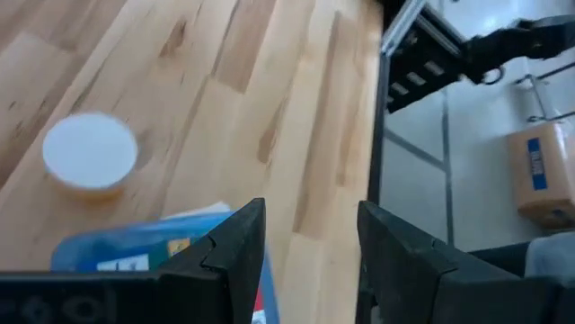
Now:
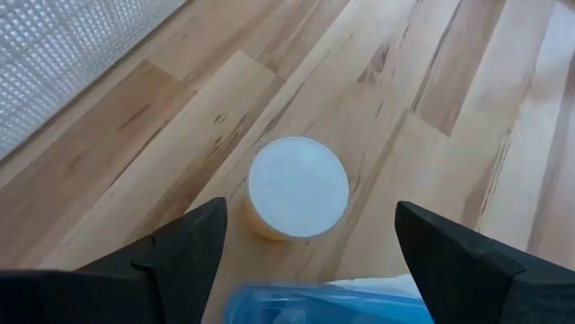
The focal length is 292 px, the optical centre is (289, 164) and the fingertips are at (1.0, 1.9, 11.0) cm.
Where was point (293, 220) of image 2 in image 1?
[91, 173]
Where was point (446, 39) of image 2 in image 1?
[237, 13]
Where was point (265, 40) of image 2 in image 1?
[53, 19]
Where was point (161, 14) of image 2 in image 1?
out of view
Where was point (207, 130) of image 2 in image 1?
[2, 116]
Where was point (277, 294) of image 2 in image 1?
[107, 235]
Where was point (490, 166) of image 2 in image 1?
[276, 116]
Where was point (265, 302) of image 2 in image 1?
[97, 243]
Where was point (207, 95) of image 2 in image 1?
out of view
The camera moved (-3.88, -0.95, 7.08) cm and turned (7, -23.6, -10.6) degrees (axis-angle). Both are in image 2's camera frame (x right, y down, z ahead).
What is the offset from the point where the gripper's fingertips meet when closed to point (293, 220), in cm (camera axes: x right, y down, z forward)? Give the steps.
Same point in image 1: (91, 173)
Lens distortion: small
With the camera's turn undone = (91, 173) rotated by (-7, 23.6, 10.6) degrees = (232, 184)
Parallax in x = 232 - 293 = -61 px
Pixels from centre = 232 - 289 = -57 px
Depth = (focal length × move right - pixels from centre × move ahead) / parallax = (292 × (-3.88) - (-57) × 7.08) / (-61) = (-1132.96 - (-403.56)) / (-61) = -729.4 / (-61) = 12.0 cm
Right of the camera = (x - centre x) × depth / focal length = (293 - 289) × 12.0 / 292 = 0.2 cm
Down from the camera = (y - centre y) × depth / focal length = (220 - 164) × 12.0 / 292 = 2.3 cm
Offset = (right, down, depth) - fingertips = (0.2, 2.3, 12.0) - (1.0, 1.9, 11.0) = (-0.8, 0.4, 1.0) cm
Is that point where the fingertips would close? maybe
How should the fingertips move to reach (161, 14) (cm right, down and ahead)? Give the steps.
Same point in image 1: out of view, so can't triangulate
Depth by eye ≈ 20.1 cm
Right of the camera ≈ -9.0 cm
Down from the camera ≈ -10.4 cm
Offset = (right, down, depth) - fingertips = (-9.0, -10.4, 20.1) - (1.0, 1.9, 11.0) = (-10.0, -12.3, 9.1) cm
Is that point where the fingertips would close? no
